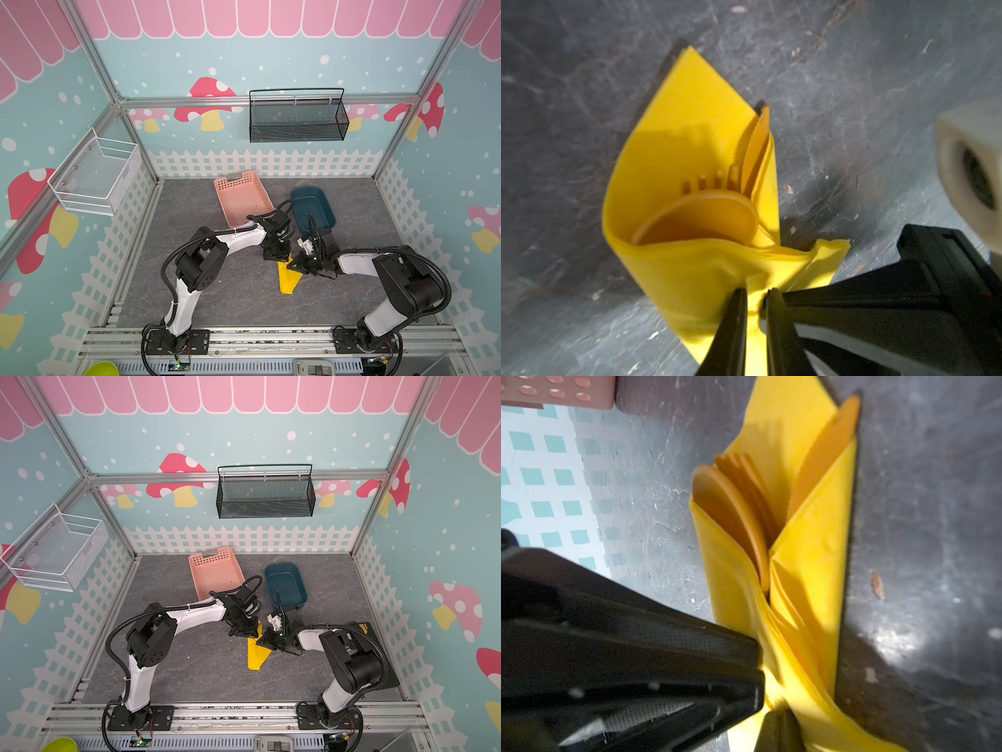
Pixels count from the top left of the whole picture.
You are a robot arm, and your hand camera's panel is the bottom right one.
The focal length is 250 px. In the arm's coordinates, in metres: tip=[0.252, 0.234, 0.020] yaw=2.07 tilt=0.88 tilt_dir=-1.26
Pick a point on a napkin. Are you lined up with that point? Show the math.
Napkin: pixel (816, 568)
Going straight down, the gripper lands at: (800, 713)
Offset right in the picture ≈ 0.012 m
Offset up in the picture ≈ 0.062 m
Picture right, in the arm's axes = (cos(yaw), sin(yaw)) = (cos(2.07), sin(2.07)) = (-0.479, 0.878)
Picture up, in the arm's axes = (-sin(yaw), cos(yaw)) = (-0.878, -0.479)
Move = offset right × picture right + offset up × picture up = 0.012 × (-0.479, 0.878) + 0.062 × (-0.878, -0.479) = (-0.060, -0.019) m
New position = tip + move = (0.252, 0.234) + (-0.060, -0.019) = (0.192, 0.215) m
Length of the move = √((-0.060)² + (-0.019)²) = 0.063 m
Lined up (within 0.02 m)? 0.063 ≥ 0.02, so no
